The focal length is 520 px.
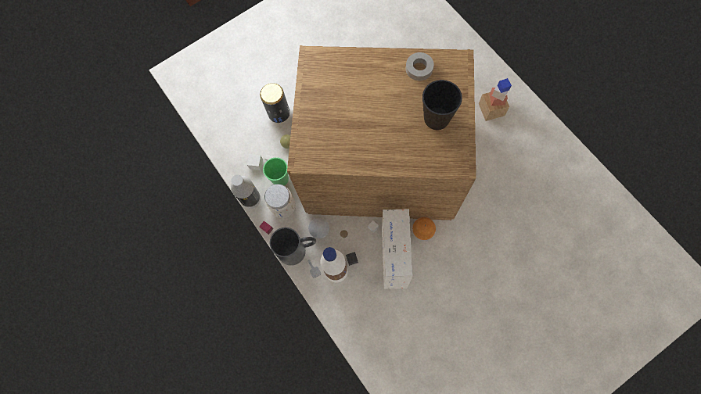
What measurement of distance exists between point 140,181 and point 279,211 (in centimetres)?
119.5

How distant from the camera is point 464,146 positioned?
1.137 metres

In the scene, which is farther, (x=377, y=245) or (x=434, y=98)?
(x=377, y=245)

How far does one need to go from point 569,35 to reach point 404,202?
1.645m

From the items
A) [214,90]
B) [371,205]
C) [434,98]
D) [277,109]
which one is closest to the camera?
[434,98]

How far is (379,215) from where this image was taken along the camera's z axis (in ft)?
4.645

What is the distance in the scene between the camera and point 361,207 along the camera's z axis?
1355 mm

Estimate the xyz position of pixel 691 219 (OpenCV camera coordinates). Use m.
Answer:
(1.405, 0.092, 2.147)

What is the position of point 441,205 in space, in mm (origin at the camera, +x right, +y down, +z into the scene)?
(228, 23, 1303)

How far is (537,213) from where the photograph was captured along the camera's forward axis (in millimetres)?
1417

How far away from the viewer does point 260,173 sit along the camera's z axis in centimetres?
148.9

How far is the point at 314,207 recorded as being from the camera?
137.9 centimetres

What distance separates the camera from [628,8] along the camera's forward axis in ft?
8.109

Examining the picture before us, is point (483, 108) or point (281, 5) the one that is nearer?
point (483, 108)

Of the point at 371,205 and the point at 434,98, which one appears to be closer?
the point at 434,98

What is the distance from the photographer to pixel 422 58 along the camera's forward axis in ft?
3.897

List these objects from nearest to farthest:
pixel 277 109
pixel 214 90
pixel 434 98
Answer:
pixel 434 98, pixel 277 109, pixel 214 90

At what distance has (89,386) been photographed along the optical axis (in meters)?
2.047

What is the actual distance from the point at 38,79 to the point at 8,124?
0.841 feet

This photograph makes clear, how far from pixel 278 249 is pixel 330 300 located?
0.197 metres

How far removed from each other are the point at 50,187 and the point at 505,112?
77.60 inches

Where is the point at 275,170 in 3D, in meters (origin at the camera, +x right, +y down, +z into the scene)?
(-0.213, -0.076, 1.466)

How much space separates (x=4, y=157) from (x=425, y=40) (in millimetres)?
1990
